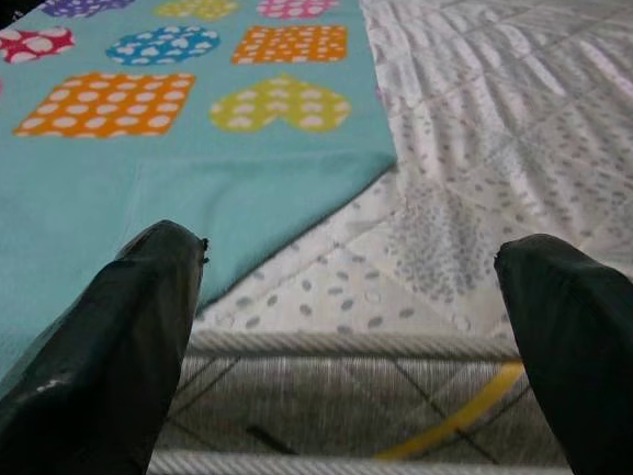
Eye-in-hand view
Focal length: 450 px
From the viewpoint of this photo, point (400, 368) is 0.22 m away.
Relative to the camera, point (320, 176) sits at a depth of 0.33 m.
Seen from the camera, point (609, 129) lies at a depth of 0.38 m.
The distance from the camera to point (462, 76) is 0.48 m.
